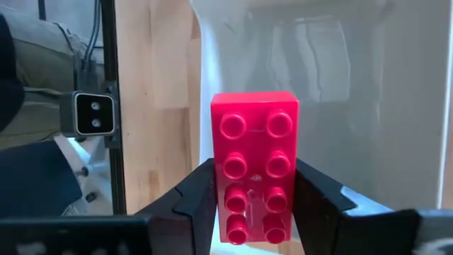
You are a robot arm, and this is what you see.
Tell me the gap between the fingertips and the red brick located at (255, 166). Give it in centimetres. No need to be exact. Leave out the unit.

2

